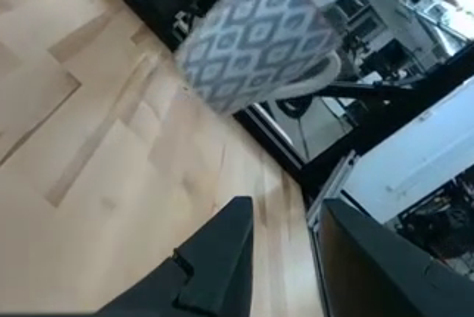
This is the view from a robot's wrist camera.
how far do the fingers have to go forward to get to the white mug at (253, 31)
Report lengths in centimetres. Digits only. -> 23.0
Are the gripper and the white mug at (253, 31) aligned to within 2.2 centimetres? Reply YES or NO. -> YES
